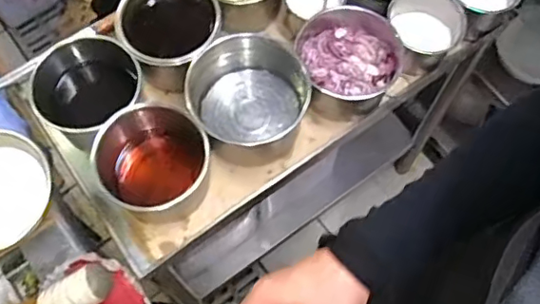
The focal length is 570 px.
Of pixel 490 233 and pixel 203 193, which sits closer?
pixel 490 233

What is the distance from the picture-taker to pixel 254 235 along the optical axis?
1.359 m

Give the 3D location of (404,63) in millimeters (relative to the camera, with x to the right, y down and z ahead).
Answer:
(211, -139, 895)

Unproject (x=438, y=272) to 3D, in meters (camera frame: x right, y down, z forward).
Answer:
(0.140, 0.100, 0.473)

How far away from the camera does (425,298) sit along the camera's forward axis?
1.564ft

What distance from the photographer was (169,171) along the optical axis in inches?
34.39

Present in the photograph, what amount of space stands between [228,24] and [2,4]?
3.617 ft

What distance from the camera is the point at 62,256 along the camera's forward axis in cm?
80.0

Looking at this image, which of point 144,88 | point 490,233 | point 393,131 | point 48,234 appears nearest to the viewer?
point 490,233

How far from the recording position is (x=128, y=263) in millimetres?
809

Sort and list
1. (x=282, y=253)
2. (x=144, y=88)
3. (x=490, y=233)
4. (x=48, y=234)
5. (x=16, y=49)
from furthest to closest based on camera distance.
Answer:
(x=16, y=49) > (x=282, y=253) > (x=144, y=88) > (x=48, y=234) > (x=490, y=233)

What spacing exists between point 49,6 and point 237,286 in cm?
107.2

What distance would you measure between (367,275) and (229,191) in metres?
0.381

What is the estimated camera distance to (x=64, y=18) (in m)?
1.847

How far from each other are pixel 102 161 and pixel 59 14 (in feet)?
4.214

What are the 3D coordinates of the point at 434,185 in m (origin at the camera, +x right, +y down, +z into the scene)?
(0.141, 0.029, 0.488)

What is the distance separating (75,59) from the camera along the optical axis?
823 millimetres

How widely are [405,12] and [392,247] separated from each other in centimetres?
55.5

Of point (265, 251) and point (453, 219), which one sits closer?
point (453, 219)

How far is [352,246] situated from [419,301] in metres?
0.072

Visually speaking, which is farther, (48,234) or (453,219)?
(48,234)

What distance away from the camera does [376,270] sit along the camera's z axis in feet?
1.608

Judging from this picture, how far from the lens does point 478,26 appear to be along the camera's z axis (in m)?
0.916
